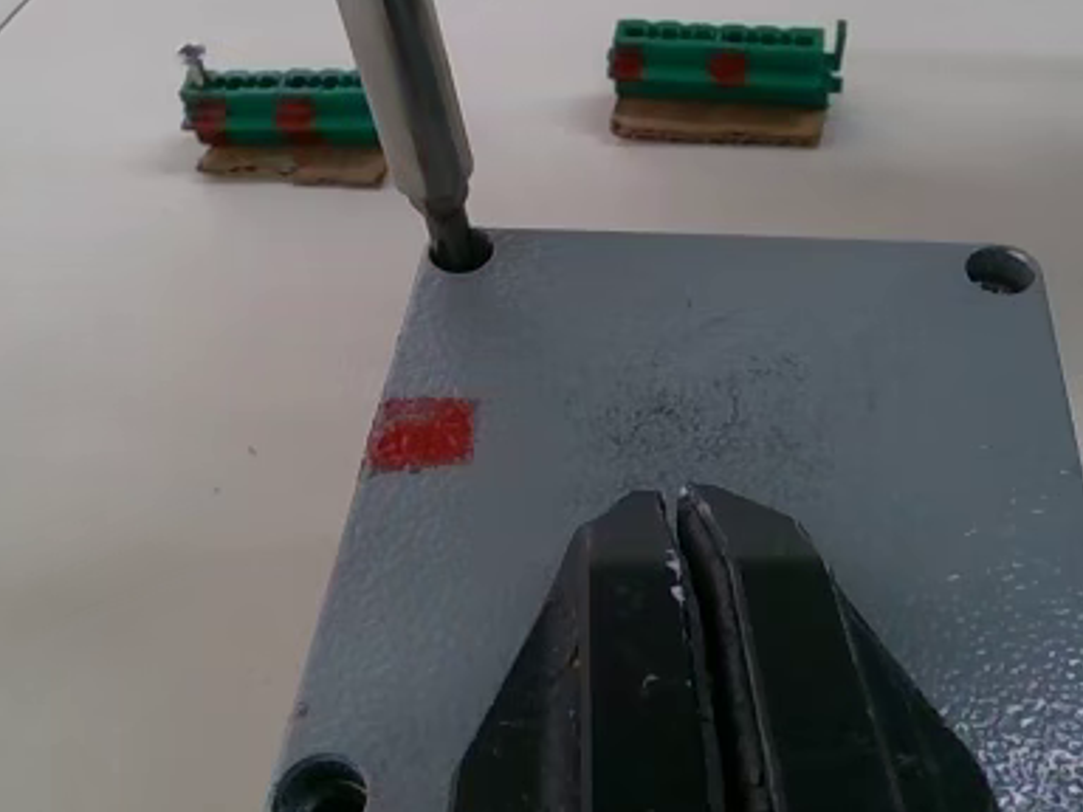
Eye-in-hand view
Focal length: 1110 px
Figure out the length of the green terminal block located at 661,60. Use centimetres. 4.4
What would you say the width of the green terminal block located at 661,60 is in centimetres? 1.4
